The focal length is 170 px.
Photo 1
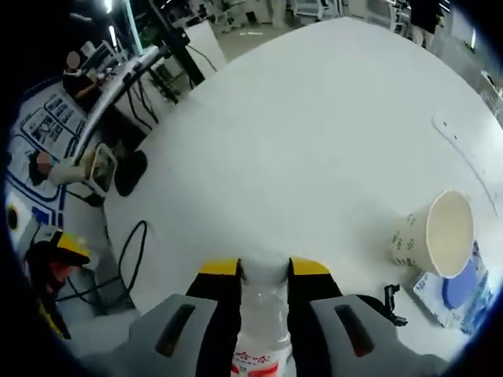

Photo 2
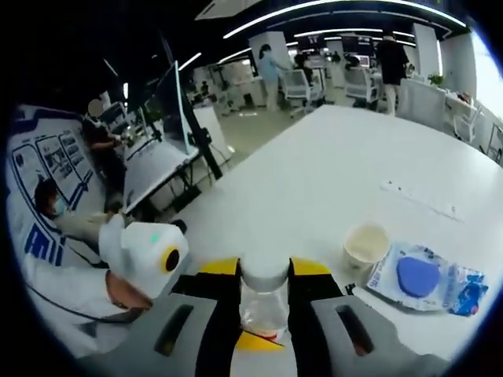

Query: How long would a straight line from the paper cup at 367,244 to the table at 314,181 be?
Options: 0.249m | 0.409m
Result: 0.249m
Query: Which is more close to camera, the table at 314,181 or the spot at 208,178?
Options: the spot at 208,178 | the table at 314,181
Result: the table at 314,181
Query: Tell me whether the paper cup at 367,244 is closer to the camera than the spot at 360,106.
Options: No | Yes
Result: Yes
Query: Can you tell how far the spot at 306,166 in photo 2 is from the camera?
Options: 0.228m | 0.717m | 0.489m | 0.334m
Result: 0.489m
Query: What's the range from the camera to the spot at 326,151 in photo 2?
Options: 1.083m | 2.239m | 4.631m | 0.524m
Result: 0.524m
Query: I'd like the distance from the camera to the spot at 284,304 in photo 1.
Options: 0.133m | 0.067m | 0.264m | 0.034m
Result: 0.133m
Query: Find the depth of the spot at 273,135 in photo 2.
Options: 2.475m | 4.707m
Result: 2.475m
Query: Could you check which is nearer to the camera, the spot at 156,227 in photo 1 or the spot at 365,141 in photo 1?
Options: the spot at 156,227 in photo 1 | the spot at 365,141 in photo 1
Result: the spot at 365,141 in photo 1
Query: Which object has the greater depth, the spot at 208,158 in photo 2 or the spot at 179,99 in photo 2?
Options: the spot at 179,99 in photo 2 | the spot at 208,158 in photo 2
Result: the spot at 208,158 in photo 2
